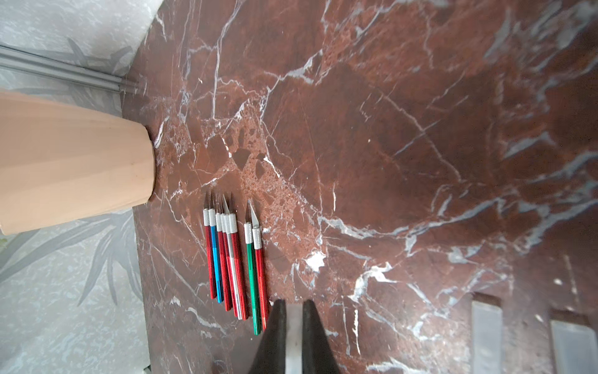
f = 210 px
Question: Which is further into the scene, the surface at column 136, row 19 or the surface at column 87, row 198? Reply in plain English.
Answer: It's the surface at column 136, row 19.

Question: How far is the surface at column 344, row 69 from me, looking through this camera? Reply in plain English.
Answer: I'd estimate 15.1 centimetres.

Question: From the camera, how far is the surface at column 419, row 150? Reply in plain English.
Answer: It's about 12.5 centimetres away.

